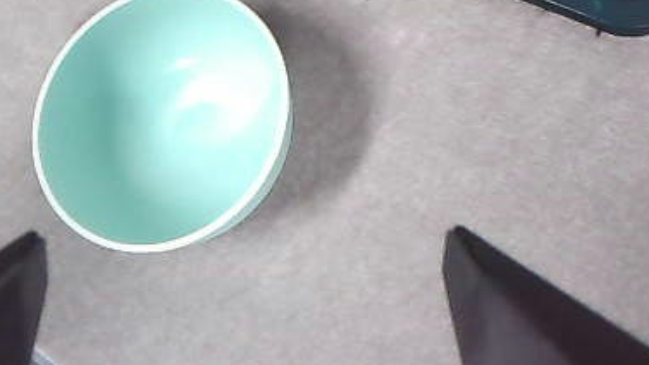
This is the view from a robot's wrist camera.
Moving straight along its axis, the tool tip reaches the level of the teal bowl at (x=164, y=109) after 25.2 cm.
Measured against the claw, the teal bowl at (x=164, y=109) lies left.
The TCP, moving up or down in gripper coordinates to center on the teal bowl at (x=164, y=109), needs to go 8.8 cm down.
